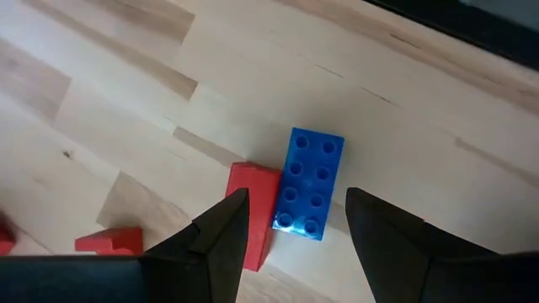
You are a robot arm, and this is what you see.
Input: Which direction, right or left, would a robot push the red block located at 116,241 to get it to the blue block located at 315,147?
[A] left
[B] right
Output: [B]
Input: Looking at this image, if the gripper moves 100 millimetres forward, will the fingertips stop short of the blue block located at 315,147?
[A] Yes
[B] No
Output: [B]
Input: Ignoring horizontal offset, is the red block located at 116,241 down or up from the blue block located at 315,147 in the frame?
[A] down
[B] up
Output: [A]
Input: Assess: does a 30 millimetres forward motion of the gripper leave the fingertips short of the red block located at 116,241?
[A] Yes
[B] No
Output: [A]
